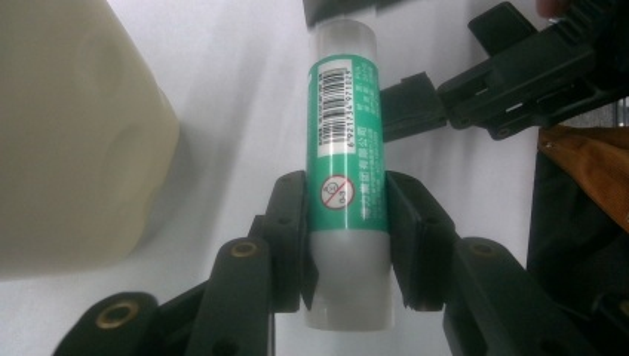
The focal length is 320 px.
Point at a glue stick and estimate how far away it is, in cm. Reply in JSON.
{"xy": [350, 307], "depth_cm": 7.1}
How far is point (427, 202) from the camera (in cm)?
7.4
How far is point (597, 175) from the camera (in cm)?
25.8
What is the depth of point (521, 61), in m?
0.118
